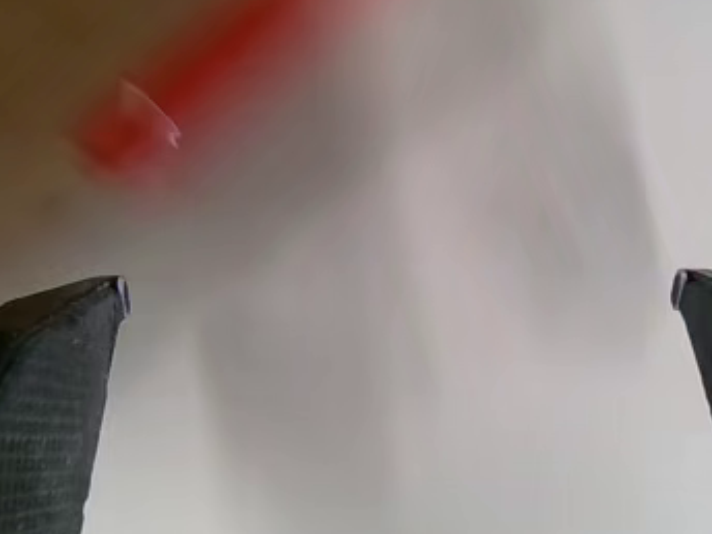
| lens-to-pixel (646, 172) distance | 0.13 meters |
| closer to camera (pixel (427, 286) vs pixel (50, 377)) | pixel (50, 377) |
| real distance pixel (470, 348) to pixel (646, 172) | 0.04 meters |
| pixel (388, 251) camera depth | 0.13 meters |
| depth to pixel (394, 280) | 0.13 meters |
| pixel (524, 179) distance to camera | 0.13 meters |
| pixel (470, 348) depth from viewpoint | 0.13 meters |
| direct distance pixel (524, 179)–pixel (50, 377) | 0.08 meters |
